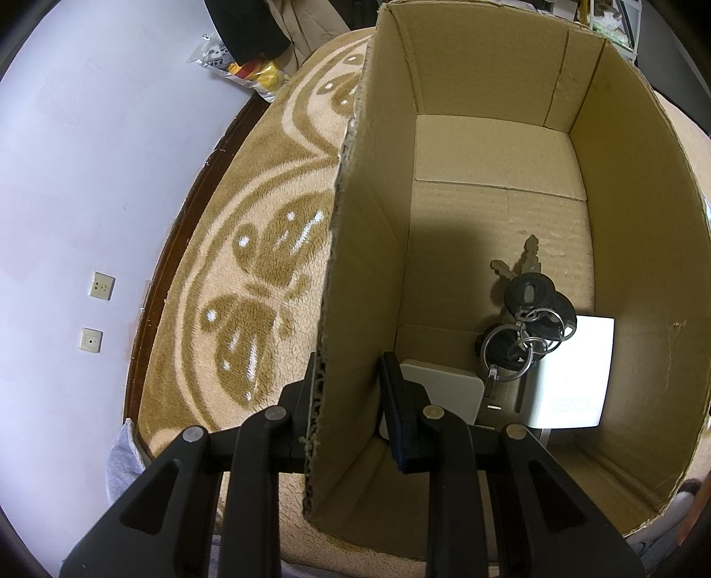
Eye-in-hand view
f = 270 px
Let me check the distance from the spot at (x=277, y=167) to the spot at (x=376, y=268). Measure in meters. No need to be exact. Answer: 0.21
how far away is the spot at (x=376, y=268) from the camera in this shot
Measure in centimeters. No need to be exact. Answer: 11
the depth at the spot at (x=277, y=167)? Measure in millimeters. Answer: 254
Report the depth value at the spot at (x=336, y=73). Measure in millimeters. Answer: 275
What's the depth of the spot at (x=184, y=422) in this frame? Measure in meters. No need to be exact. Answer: 0.22
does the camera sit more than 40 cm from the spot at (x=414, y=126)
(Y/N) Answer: N.
